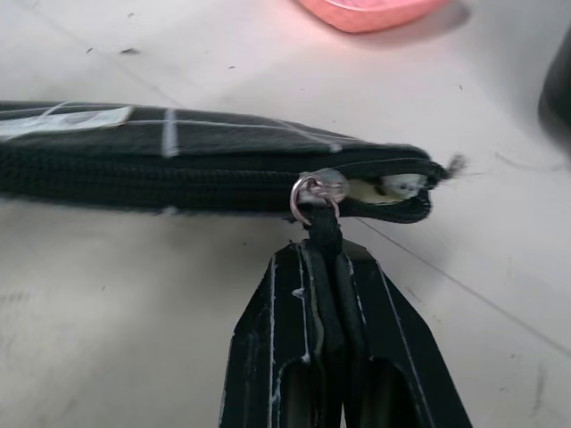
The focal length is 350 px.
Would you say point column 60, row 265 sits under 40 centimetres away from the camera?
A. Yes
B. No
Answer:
A.
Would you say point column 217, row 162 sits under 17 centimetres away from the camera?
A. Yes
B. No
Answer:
A.
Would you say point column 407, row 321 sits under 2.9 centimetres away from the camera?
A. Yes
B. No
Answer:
B.
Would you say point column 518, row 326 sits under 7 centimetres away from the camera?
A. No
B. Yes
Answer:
A.
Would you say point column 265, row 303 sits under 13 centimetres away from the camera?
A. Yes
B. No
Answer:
A.
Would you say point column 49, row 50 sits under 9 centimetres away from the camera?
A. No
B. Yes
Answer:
A.
